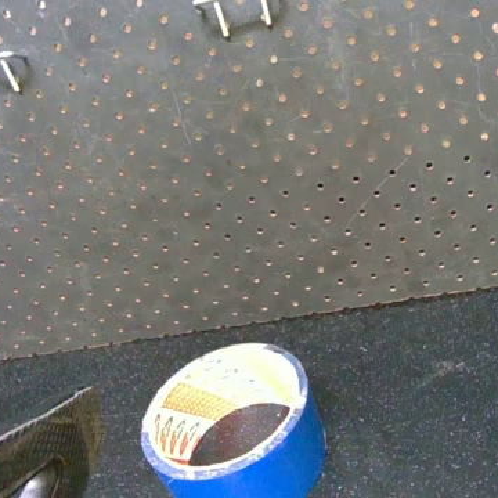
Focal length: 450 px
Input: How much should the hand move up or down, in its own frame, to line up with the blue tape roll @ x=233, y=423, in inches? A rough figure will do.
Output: Down by 6 inches
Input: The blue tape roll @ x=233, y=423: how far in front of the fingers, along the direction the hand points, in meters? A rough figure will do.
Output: 0.13 meters
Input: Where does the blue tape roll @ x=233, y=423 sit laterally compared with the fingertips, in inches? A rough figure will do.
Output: Left by 2 inches
